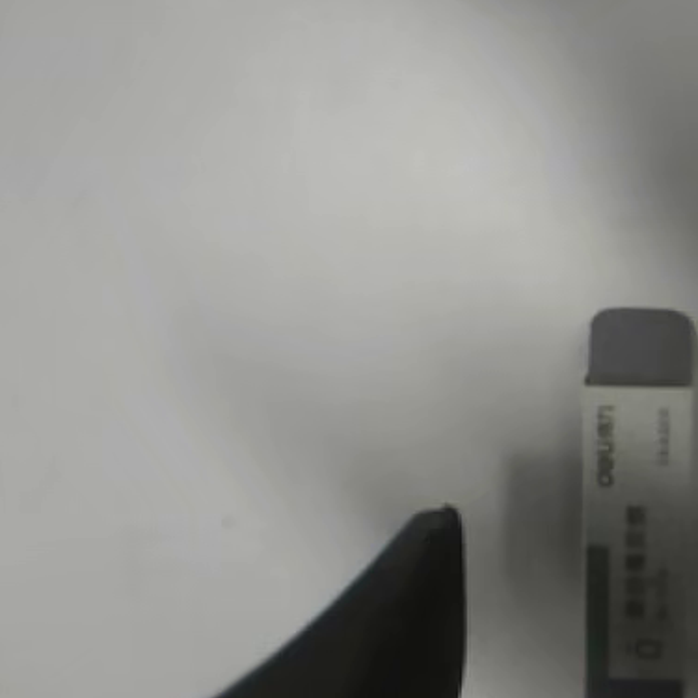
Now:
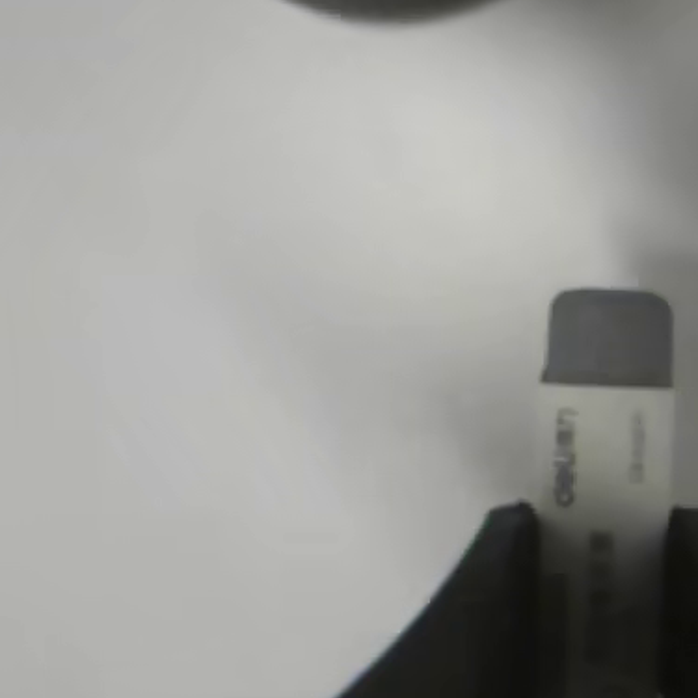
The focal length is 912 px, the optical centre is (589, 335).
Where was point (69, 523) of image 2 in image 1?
[2, 529]
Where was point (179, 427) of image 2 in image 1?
[116, 418]
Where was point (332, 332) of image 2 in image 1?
[279, 306]
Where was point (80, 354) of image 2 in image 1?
[7, 342]
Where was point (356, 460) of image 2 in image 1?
[311, 448]
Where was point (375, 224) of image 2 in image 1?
[322, 184]
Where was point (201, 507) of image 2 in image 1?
[144, 506]
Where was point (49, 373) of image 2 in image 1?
out of view
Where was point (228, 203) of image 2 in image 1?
[160, 168]
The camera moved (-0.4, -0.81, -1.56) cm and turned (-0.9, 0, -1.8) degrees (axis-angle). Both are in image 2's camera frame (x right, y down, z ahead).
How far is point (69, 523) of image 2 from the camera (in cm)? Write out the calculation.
In image 1: (2, 529)
Lens distortion: too large to triangulate
Depth by eye: about 18.4 cm
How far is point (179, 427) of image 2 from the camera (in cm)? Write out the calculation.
In image 1: (116, 418)
Lens distortion: small
Corrected for the turn = (116, 418) rotated by (0.9, 0, 1.8) degrees = (114, 389)
Disparity in x = 114 - 179 = -65 px
Pixels from centre = 114 - 589 = -475 px
Depth = (focal length * move right - pixels from centre * move ahead) / disparity = (912 * (-0.4) - (-475) * (-1.56)) / (-65) = (-364.8 - 741) / (-65) = -1105.8 / (-65) = 17.0 cm
